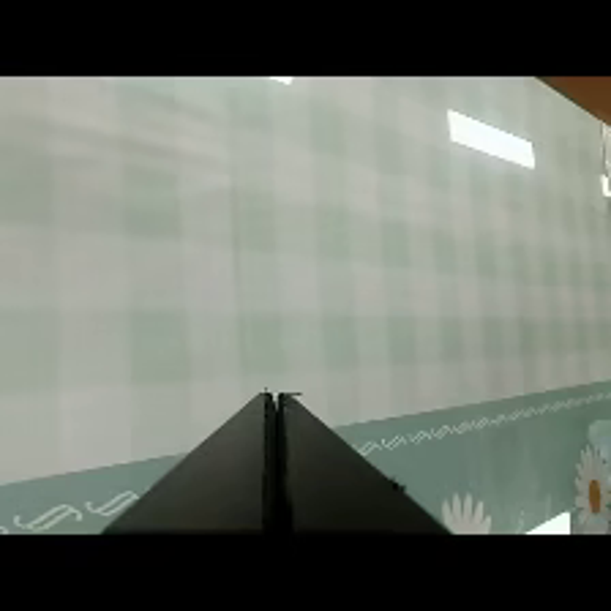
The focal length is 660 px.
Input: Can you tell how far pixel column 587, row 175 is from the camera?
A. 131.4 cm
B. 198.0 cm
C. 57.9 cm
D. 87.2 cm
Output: D. 87.2 cm
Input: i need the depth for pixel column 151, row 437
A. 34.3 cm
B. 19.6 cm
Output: A. 34.3 cm
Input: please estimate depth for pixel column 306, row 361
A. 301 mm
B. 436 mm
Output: B. 436 mm
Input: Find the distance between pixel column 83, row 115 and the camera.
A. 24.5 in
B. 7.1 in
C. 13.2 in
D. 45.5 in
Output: C. 13.2 in
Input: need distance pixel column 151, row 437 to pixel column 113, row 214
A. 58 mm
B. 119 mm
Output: B. 119 mm
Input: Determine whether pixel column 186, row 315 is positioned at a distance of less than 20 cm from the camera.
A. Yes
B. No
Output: B. No
